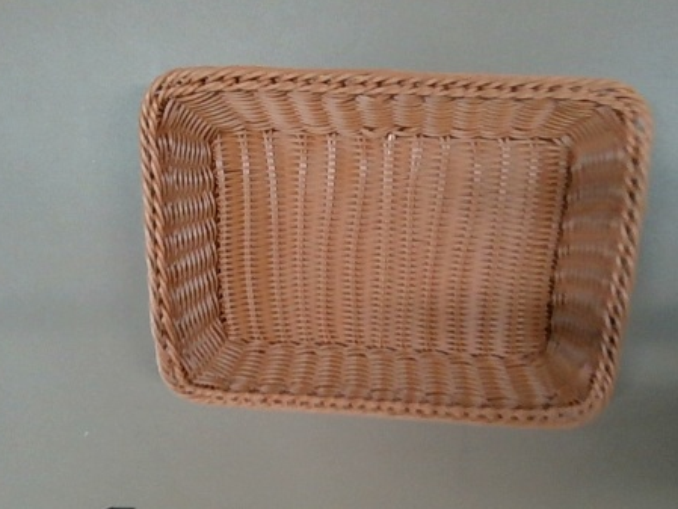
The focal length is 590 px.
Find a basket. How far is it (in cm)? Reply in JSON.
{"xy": [384, 242], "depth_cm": 46.6}
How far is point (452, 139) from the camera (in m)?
0.440
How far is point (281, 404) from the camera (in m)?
0.453
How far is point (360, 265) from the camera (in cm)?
47.4
